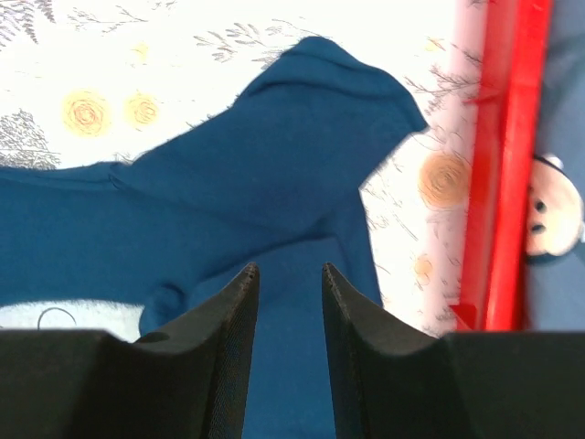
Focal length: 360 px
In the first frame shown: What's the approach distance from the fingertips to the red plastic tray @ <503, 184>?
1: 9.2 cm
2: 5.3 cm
2
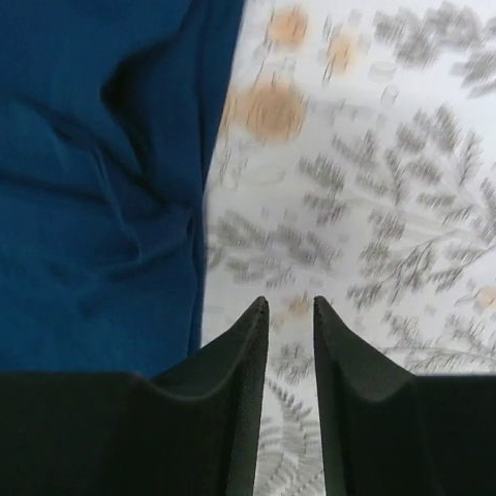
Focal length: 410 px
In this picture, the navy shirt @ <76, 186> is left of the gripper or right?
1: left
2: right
1
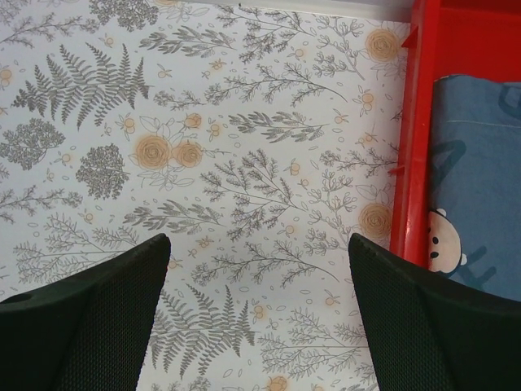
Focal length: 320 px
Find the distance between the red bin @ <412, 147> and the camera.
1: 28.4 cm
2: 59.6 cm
1
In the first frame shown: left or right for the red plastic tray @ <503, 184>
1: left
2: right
2
